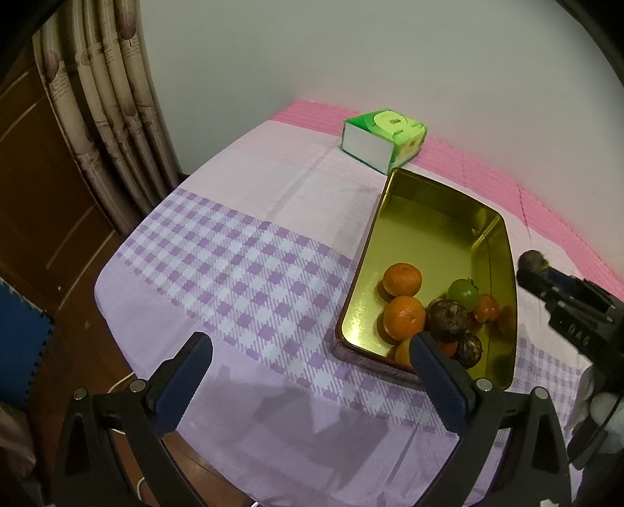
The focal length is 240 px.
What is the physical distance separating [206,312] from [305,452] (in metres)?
0.160

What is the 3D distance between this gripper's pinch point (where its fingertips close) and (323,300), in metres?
0.101

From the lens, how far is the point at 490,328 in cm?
21.4

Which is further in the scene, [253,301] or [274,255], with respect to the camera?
[274,255]

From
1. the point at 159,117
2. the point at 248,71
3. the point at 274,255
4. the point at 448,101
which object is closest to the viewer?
the point at 274,255

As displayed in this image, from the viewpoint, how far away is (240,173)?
33.3 centimetres

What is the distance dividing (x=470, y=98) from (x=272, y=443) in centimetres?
62.3

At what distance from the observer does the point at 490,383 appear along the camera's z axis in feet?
0.198

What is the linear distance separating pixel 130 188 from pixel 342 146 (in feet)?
2.988

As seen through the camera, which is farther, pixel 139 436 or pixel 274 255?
pixel 274 255

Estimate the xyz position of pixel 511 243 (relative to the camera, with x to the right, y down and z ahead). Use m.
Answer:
(0.326, -0.036, 0.288)

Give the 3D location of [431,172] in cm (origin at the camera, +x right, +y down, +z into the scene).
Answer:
(21.6, -16.6, 36.6)

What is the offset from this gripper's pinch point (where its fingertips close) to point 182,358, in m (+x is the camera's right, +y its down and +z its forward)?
(-0.050, 0.002, -0.051)

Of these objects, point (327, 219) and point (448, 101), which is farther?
point (448, 101)

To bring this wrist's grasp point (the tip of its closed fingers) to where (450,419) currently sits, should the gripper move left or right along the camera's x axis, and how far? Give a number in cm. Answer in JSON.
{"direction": "right", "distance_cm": 5.0}

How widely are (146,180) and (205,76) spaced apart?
0.558m

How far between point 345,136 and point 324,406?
0.373 metres

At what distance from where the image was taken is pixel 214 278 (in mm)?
240

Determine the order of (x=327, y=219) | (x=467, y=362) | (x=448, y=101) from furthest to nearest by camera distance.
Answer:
(x=448, y=101), (x=327, y=219), (x=467, y=362)

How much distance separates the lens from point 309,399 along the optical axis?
18.3cm

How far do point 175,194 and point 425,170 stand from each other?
0.412 metres

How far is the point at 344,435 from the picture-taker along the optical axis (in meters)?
0.166

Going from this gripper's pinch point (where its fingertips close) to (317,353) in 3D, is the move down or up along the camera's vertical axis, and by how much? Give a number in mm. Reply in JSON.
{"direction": "down", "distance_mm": 43}

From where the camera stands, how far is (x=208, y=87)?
560mm

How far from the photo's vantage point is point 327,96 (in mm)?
473

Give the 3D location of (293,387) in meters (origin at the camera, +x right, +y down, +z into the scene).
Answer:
(-0.015, 0.105, 0.188)

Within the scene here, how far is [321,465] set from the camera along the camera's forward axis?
5.93 inches
